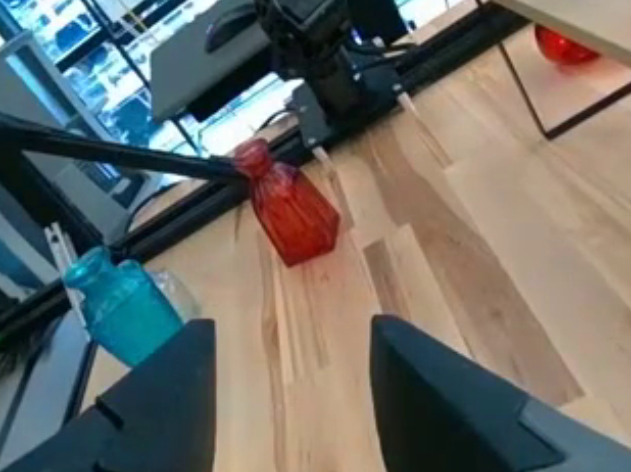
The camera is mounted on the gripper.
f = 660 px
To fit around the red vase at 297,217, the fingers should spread 5 cm.
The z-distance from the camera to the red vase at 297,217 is 59 cm.
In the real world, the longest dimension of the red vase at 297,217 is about 12 cm.
